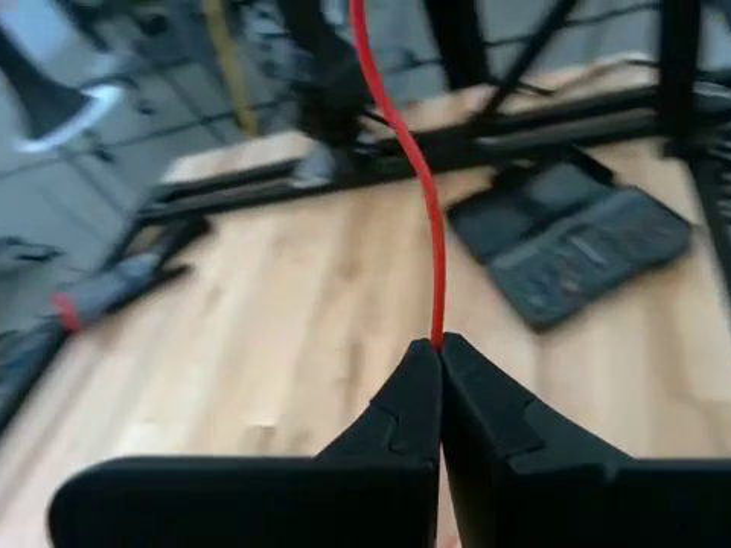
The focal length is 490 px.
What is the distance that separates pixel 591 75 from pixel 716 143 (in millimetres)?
200

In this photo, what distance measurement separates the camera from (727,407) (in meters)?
0.310

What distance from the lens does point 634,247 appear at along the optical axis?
398 mm

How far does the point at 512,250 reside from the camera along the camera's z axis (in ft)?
1.466

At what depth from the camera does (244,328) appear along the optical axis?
0.547 meters

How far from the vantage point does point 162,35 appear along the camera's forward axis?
3.295 metres

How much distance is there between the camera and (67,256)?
104.63 inches

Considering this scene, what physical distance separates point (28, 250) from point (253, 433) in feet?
9.646

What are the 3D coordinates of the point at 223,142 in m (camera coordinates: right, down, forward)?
(-0.824, -0.765, 2.909)

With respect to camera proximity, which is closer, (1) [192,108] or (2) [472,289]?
(2) [472,289]

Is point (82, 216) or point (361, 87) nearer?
point (361, 87)

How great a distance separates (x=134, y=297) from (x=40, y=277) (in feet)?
7.824

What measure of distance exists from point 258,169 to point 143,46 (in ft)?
10.448

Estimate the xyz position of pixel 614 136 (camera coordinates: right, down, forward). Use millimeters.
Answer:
(263, -146, 508)

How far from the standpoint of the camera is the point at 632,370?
35.0 centimetres

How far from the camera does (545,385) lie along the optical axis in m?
0.369

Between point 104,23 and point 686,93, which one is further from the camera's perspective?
point 104,23

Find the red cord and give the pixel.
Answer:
(430, 200)
